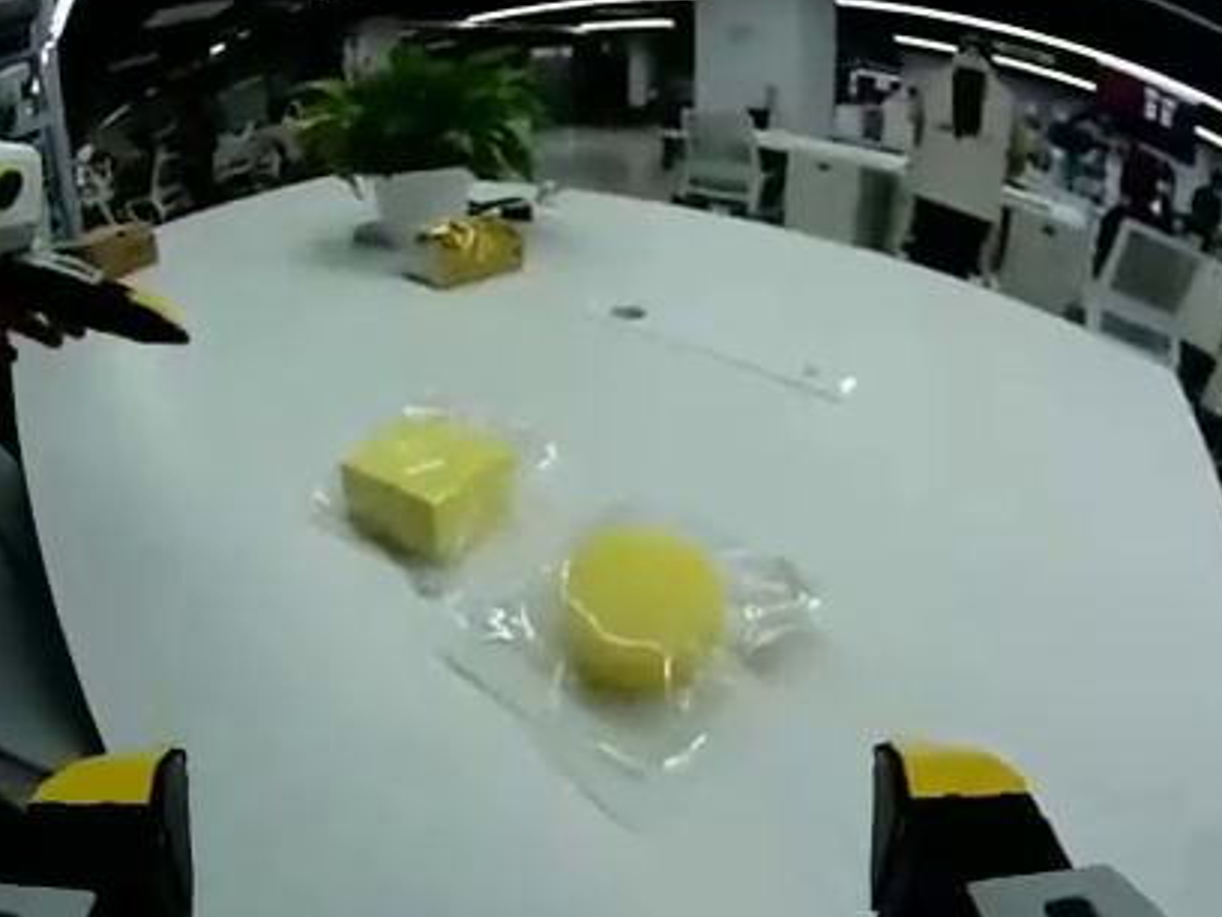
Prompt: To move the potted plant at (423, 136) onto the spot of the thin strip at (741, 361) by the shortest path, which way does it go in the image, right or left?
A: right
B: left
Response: A

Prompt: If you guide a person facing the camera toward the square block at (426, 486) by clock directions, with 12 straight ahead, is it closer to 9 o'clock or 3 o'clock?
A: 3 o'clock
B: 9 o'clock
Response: A

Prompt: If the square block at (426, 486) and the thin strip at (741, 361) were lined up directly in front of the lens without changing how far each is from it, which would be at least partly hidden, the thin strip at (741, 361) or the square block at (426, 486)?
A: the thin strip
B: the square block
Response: A

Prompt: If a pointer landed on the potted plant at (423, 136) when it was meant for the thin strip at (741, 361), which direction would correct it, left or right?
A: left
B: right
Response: B

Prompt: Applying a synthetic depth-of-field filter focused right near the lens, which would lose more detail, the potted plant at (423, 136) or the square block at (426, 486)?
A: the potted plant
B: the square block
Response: A

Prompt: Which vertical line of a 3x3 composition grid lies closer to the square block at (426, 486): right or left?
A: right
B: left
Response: B

